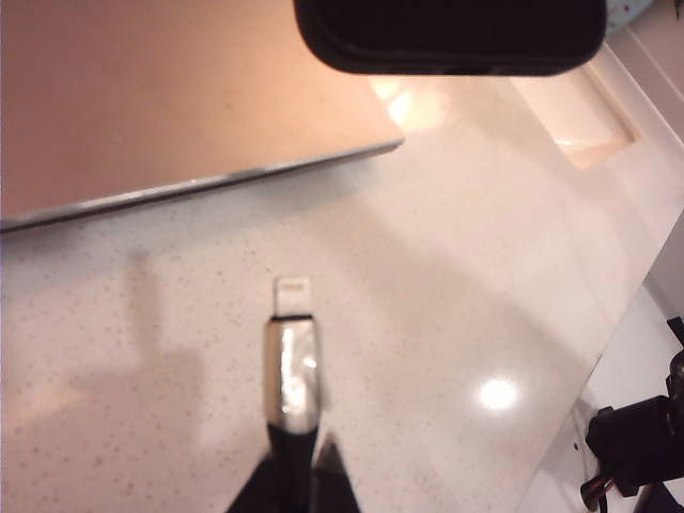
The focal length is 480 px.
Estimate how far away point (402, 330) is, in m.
0.26
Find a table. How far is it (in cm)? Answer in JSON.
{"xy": [449, 268], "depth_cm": 30.8}
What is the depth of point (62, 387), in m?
0.15
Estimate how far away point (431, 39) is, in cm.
10.8
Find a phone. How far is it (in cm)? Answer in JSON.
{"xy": [449, 32], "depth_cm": 10.9}
